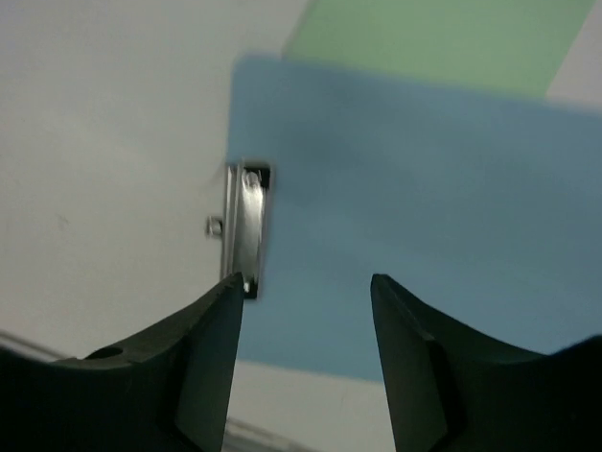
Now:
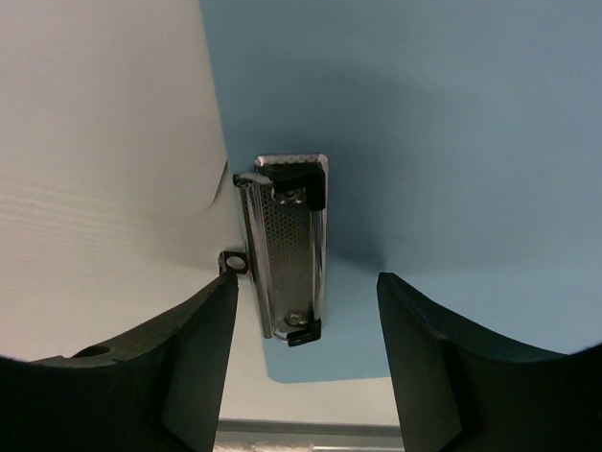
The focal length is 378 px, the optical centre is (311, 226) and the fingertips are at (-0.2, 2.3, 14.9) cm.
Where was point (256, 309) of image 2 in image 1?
[220, 265]
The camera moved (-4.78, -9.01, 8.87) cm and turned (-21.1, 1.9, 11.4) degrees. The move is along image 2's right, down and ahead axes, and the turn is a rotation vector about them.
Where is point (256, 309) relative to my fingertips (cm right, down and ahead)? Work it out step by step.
In image 1: (220, 265)
Lens distortion: small
With the camera's turn undone = (220, 265) rotated by (21.1, -1.9, -11.4) degrees = (200, 143)
Disparity in y = 143 - 309 = -166 px
Pixels from centre = 143 - 226 = -83 px
Depth = (focal length · move down - pixels from centre · move ahead) / disparity = (378 · (-9.01) - (-83) · 8.87) / (-166) = (-3405.78 - (-736.21)) / (-166) = -2669.57 / (-166) = 16.1 cm
Right of the camera = (x - centre x) · depth / focal length = (256 - 311) · 16.1 / 378 = -2.3 cm
Down from the camera = (y - centre y) · depth / focal length = (309 - 226) · 16.1 / 378 = 3.5 cm
From the fingertips = (right, down, depth) - fingertips = (-2.3, 3.5, 16.1) - (-0.2, 2.3, 14.9) = (-2.1, 1.2, 1.2) cm
If I closed now, would that point be between the fingertips? maybe
